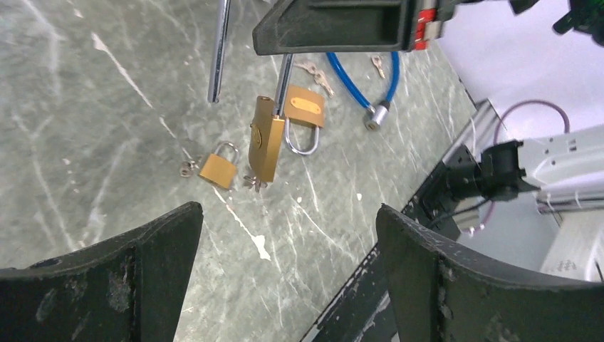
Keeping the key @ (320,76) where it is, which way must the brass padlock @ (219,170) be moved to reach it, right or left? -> right
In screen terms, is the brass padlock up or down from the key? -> down
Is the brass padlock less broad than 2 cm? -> no
